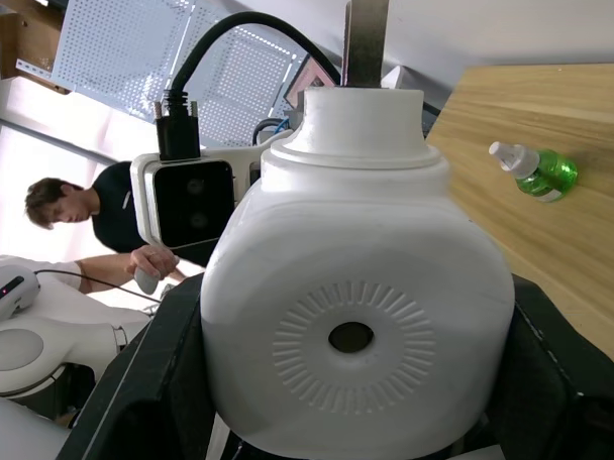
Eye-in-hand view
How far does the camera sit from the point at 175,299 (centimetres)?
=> Roughly 8.0 centimetres from the viewpoint.
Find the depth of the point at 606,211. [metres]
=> Estimated at 0.336 metres.
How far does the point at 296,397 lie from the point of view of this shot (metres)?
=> That's 0.076 metres.
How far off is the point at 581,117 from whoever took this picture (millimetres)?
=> Around 403 millimetres.
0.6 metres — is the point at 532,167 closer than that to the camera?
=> Yes.
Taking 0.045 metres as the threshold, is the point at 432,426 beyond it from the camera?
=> Yes.
